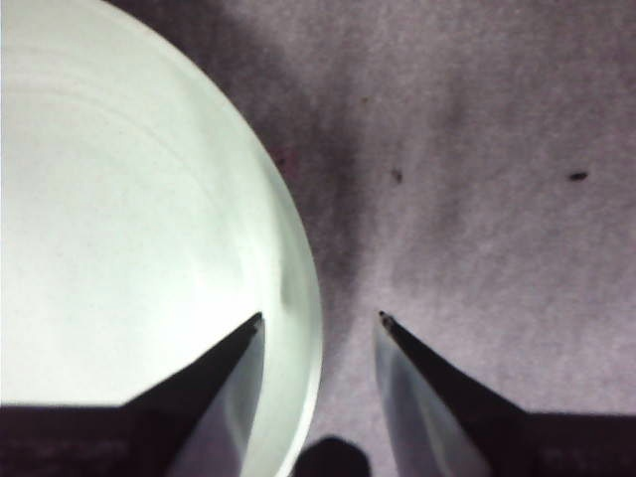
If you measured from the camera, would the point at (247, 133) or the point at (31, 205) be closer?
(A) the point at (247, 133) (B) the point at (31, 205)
A
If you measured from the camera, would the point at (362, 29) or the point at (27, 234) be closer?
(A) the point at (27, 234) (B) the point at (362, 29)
B
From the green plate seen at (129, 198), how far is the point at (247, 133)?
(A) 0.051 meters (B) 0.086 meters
A
